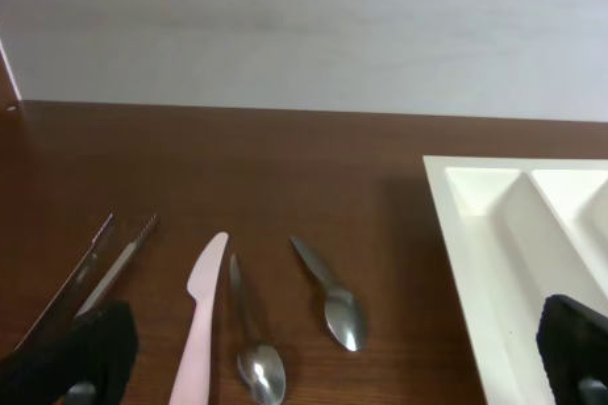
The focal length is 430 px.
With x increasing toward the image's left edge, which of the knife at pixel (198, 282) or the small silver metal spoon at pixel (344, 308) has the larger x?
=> The knife
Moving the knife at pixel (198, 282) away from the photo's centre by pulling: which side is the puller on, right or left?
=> Left
